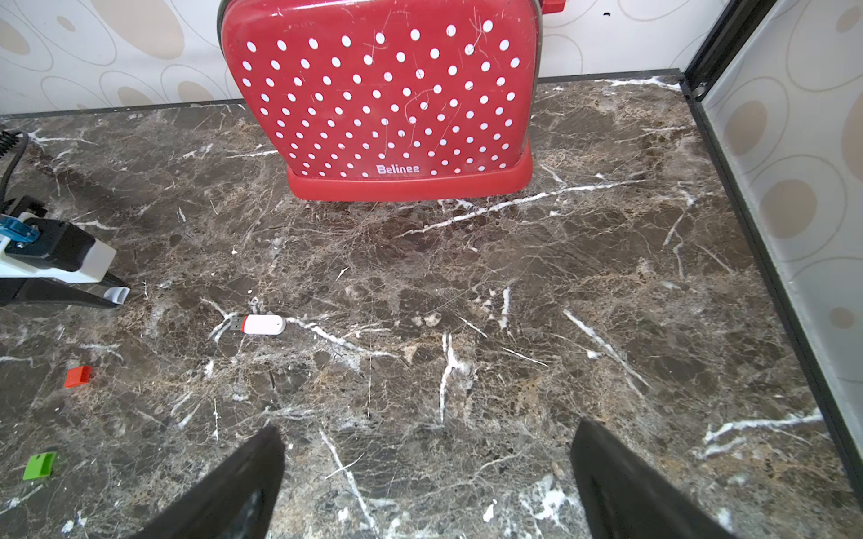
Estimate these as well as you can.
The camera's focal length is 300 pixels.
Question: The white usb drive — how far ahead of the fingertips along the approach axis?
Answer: 18.2 cm

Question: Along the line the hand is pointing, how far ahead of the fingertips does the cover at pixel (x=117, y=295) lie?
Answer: 22.3 cm

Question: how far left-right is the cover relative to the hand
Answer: 35.4 cm left

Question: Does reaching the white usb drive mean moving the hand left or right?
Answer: left

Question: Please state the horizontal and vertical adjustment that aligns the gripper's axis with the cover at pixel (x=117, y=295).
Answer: 35.4 cm left / 8.9 cm down

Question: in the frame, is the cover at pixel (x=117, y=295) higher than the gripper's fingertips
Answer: yes

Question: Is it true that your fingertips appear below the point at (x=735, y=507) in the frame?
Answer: no

